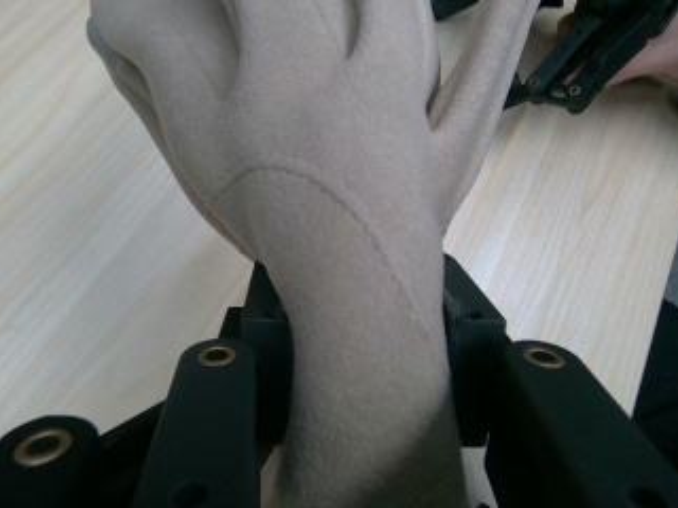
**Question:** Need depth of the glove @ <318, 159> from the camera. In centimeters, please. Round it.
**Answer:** 8 centimeters.

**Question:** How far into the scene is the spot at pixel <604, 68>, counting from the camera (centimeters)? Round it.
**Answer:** 26 centimeters.

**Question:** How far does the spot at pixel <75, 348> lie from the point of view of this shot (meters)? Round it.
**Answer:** 0.21 meters.

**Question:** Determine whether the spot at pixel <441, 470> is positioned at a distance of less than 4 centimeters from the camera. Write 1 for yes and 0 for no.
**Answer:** 0

